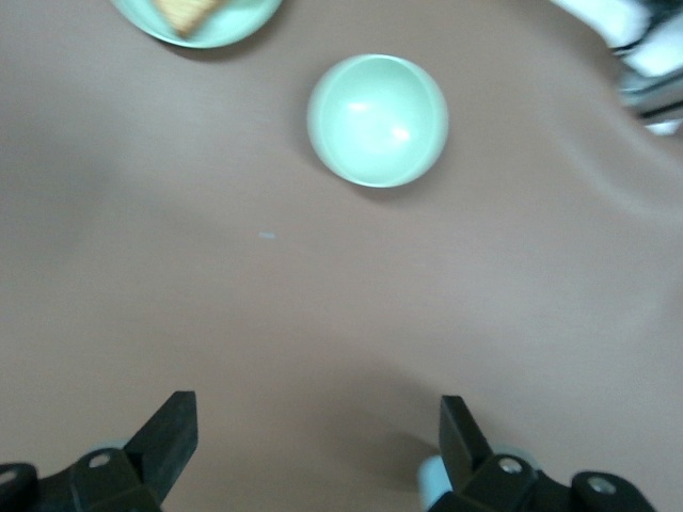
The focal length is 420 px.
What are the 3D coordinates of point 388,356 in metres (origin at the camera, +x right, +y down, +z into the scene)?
(0.054, 0.117, 0.504)

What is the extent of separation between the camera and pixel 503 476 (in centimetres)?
10.0

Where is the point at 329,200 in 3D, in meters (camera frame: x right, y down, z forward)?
(-0.018, -0.071, 0.484)

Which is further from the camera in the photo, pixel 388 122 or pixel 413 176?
pixel 388 122

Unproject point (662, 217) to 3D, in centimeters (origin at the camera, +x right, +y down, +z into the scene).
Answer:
(38.6, -5.3, 49.8)

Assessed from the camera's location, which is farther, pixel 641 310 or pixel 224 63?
pixel 641 310

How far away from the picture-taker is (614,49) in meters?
0.463

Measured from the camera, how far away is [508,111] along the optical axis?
48.0 cm

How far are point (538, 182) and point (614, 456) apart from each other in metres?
0.364

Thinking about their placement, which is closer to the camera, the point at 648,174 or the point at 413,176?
the point at 413,176

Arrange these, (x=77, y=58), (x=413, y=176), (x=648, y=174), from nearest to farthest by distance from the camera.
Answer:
(x=413, y=176)
(x=77, y=58)
(x=648, y=174)

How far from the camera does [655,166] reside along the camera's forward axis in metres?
0.492

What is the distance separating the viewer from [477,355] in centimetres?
50.8

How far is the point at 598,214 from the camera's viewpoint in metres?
0.496

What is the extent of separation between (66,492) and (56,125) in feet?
1.628

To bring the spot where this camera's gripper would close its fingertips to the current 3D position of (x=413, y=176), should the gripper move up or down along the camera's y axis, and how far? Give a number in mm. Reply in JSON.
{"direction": "up", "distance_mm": 150}

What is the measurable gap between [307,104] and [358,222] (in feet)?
0.484

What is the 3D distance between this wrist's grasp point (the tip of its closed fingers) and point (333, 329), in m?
0.335

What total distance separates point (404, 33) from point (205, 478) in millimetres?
584

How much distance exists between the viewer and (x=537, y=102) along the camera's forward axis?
48.1 centimetres

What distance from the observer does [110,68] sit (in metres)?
0.462

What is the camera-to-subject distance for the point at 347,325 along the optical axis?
1.636 ft

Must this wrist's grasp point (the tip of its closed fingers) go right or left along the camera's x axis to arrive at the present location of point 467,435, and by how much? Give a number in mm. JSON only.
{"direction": "right", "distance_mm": 46}

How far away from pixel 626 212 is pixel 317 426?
0.458 m

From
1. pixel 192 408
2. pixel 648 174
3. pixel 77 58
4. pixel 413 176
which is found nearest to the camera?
pixel 192 408

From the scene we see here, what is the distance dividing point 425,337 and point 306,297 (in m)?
0.152

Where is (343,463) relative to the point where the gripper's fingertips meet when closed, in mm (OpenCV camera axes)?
(8, 192, 350)
